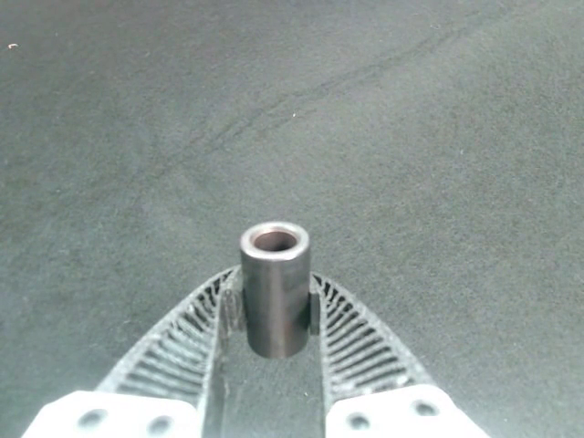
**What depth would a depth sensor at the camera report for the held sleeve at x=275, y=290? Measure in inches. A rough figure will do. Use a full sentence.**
From the lens, the held sleeve at x=275, y=290 is about 4 inches away.

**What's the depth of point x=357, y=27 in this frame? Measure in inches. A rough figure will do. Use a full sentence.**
The distance between the lens and point x=357, y=27 is 11 inches.

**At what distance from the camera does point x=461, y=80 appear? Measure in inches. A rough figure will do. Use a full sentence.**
The camera is separated from point x=461, y=80 by 10 inches.

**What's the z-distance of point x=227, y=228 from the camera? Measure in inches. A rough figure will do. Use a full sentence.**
Seen from the camera, point x=227, y=228 lies at a depth of 8 inches.

